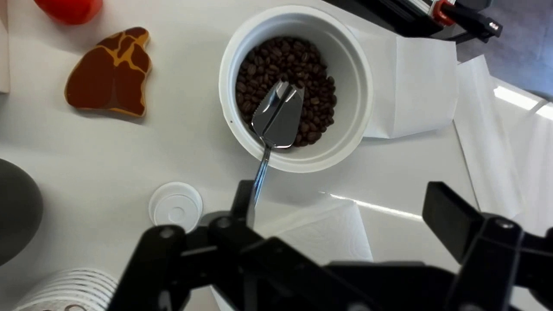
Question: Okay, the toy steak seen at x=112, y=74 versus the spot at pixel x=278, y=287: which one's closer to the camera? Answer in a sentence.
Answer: Measured from the camera, the closer of the toy steak seen at x=112, y=74 and the spot at pixel x=278, y=287 is the spot at pixel x=278, y=287.

